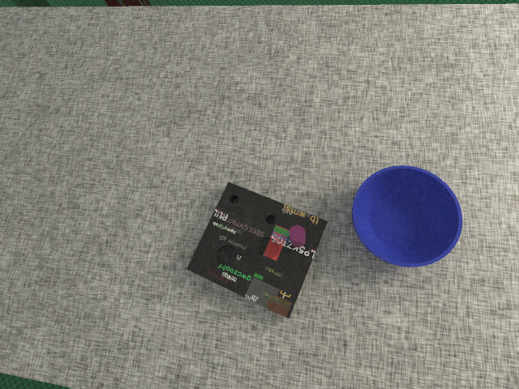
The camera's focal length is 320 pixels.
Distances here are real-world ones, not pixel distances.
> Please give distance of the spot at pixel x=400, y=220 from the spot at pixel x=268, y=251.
16.5 cm
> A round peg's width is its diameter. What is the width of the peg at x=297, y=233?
1.7 cm
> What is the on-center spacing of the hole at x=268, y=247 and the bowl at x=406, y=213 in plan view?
15.9 cm
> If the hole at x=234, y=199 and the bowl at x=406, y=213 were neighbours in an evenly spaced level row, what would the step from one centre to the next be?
20.1 cm
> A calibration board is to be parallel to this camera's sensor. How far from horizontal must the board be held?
18 degrees
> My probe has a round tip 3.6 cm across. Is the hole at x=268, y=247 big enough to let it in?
Nope
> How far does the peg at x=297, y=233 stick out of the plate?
5.2 cm
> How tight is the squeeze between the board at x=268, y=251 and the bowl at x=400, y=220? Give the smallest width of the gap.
2.9 cm
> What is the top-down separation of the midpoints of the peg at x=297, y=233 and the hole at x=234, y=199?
9.6 cm
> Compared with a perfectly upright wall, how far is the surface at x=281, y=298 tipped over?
90 degrees
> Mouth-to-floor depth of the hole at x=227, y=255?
0.5 cm
